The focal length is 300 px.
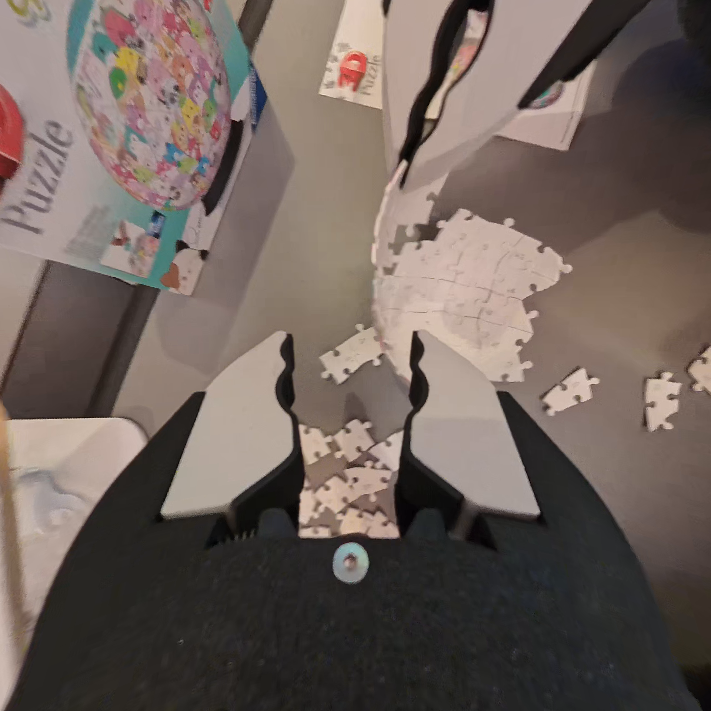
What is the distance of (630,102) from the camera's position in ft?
0.771

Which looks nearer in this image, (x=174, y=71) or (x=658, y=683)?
(x=658, y=683)

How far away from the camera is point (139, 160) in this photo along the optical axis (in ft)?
0.589

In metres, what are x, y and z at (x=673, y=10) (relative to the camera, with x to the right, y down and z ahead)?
(0.245, -0.266, 0.230)

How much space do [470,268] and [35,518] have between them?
45.1 centimetres

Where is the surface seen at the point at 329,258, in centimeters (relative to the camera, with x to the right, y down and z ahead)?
(-2.3, -8.5, 26.1)

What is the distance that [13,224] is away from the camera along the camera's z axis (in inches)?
5.37

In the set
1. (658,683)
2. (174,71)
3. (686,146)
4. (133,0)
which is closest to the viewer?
(658,683)

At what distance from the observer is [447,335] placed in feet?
0.769

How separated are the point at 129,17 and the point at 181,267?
14.1 centimetres

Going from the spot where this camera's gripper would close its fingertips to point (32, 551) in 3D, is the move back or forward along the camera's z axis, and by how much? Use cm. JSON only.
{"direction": "forward", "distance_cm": 14.0}

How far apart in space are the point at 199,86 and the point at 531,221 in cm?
26.1

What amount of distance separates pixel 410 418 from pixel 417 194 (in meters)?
0.142

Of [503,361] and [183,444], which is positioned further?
[503,361]

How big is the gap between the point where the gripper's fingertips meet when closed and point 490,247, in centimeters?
13.7

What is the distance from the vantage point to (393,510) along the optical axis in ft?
0.855

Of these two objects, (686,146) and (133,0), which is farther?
(686,146)

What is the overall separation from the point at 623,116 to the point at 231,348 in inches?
14.72

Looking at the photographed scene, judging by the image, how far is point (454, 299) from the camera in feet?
0.761

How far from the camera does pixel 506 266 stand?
0.215 metres

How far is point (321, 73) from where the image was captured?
25.7 centimetres

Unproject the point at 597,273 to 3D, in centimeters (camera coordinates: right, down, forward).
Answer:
(19.5, -6.6, 24.0)

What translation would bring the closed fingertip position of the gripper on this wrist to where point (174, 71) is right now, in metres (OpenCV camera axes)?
(-0.107, -0.160, 0.035)

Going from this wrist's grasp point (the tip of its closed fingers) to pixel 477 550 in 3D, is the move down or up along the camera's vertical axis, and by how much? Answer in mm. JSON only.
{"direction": "down", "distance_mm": 43}

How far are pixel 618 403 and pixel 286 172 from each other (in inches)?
13.37

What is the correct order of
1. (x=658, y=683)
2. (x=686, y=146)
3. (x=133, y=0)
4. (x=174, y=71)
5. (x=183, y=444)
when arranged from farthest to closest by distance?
(x=686, y=146)
(x=174, y=71)
(x=133, y=0)
(x=183, y=444)
(x=658, y=683)

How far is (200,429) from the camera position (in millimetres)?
78
